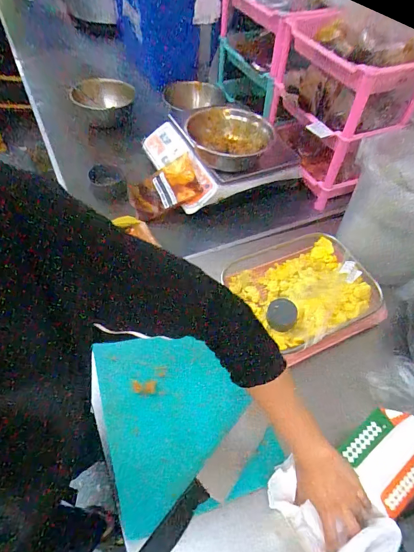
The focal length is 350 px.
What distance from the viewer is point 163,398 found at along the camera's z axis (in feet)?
1.816

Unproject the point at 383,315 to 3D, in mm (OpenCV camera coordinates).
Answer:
(347, 78, 665)

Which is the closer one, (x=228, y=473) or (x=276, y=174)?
(x=228, y=473)

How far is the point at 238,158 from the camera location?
0.760 meters

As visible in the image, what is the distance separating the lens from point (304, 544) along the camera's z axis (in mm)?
439

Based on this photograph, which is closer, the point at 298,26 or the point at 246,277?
the point at 246,277

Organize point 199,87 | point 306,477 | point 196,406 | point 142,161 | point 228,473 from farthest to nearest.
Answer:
point 199,87 → point 142,161 → point 196,406 → point 228,473 → point 306,477

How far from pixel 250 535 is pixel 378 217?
0.586m

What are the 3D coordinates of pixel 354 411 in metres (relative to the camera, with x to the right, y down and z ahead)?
(0.244, 0.224, 0.554)

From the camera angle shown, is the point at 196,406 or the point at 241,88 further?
the point at 241,88

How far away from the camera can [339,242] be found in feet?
2.387

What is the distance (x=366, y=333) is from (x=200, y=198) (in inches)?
18.59

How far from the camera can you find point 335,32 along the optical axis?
82.5 cm

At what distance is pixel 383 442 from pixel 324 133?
25.85 inches

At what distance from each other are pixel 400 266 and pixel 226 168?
41.8cm

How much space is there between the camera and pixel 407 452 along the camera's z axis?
0.474 meters

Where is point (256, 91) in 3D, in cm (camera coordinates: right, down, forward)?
(15.6, -58.2, 111.9)

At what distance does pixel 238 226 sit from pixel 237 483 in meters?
0.579

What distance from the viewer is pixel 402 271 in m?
0.674

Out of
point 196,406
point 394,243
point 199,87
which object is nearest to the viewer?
point 196,406

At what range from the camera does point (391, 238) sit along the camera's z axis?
2.135 ft

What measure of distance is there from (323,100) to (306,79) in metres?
0.084

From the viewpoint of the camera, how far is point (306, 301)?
0.664 m
